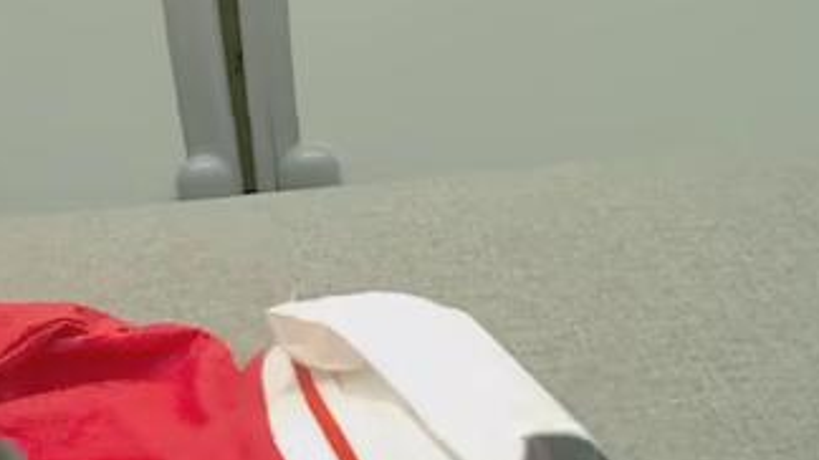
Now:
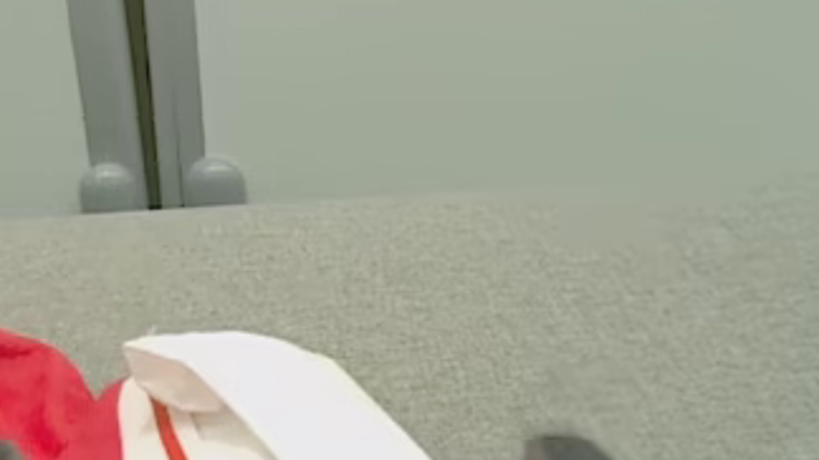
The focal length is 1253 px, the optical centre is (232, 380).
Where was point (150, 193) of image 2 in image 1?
[246, 181]
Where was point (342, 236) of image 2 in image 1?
[453, 210]
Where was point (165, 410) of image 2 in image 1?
[307, 371]
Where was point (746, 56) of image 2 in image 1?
out of view
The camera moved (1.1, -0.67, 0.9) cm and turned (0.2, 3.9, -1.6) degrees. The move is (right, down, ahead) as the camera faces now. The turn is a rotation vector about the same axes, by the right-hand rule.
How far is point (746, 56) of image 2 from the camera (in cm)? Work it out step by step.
Match in image 1: out of view, so can't triangulate
Depth by eye ≈ 78.4 cm
